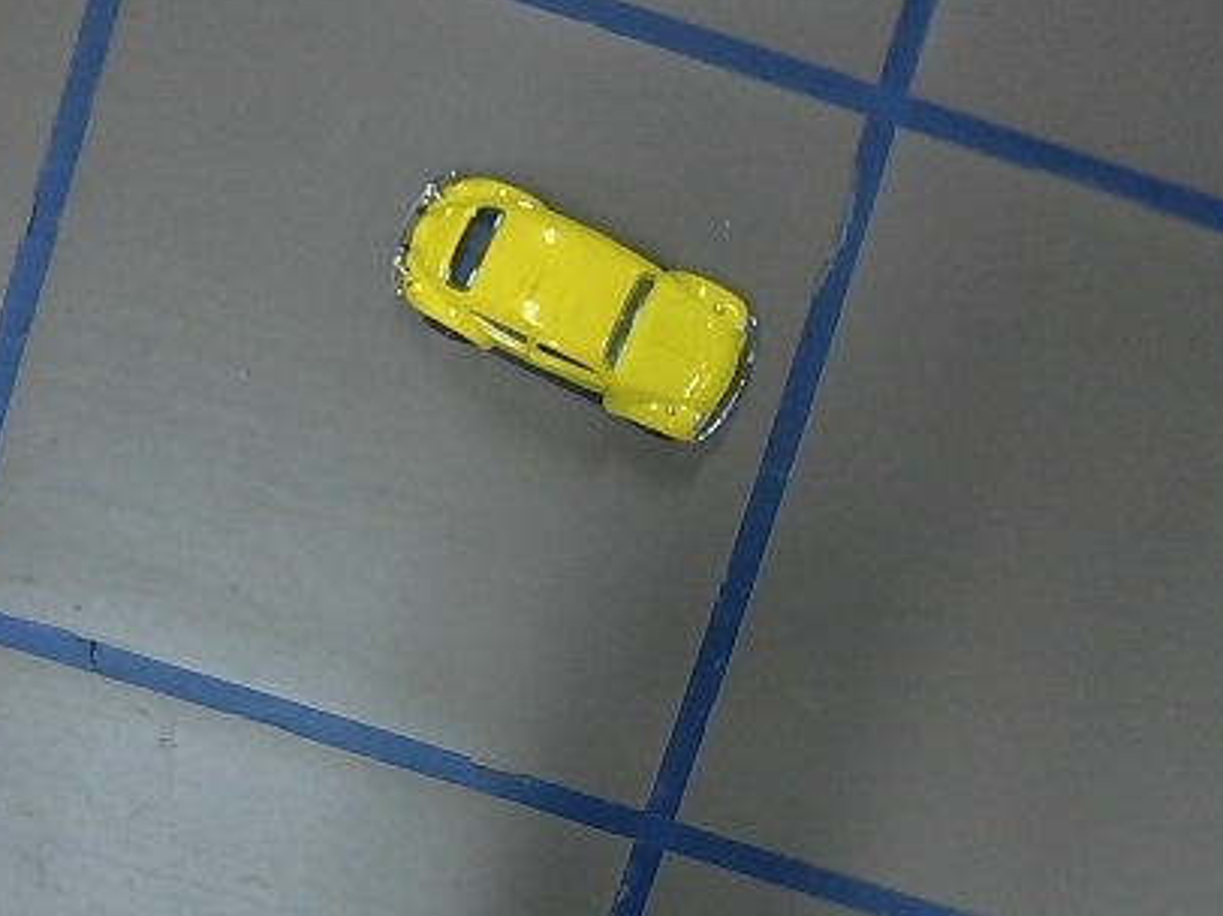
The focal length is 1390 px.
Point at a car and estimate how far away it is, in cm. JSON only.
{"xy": [513, 278], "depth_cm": 41.4}
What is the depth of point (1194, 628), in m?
0.448
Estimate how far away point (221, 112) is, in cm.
43.0
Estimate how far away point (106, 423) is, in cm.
43.8
